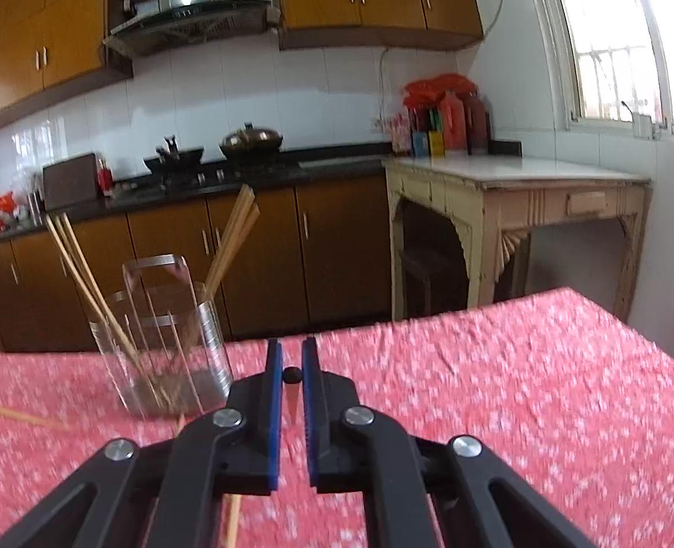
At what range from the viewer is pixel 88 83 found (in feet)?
4.287

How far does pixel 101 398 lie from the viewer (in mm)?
360

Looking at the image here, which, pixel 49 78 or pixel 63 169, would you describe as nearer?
pixel 49 78

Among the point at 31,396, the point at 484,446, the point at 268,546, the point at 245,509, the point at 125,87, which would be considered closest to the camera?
the point at 484,446

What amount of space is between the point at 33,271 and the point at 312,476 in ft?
6.266

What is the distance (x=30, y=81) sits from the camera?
106.8cm

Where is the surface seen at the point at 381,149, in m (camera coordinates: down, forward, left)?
(-0.728, 1.954, -0.277)

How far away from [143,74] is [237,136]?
0.802m

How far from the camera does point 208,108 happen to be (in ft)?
5.543

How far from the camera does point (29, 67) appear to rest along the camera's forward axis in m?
1.035

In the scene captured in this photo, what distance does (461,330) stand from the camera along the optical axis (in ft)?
1.628

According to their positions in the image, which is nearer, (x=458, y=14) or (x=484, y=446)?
(x=484, y=446)

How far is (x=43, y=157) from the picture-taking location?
59.96 inches

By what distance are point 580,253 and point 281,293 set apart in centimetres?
139.3

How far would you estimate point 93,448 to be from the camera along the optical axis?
0.280m

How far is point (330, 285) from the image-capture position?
1.604 meters

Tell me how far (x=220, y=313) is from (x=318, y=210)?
652 millimetres

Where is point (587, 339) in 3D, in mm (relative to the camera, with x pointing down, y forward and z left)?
(101, 427, -389)

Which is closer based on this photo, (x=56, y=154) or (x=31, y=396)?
(x=31, y=396)

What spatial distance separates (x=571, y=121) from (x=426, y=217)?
0.860 meters

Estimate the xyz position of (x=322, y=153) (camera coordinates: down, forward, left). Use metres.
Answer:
(-0.679, 1.893, 0.073)

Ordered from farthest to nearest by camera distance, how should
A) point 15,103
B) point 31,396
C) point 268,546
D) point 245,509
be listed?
1. point 15,103
2. point 31,396
3. point 245,509
4. point 268,546

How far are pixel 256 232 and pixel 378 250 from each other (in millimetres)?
549
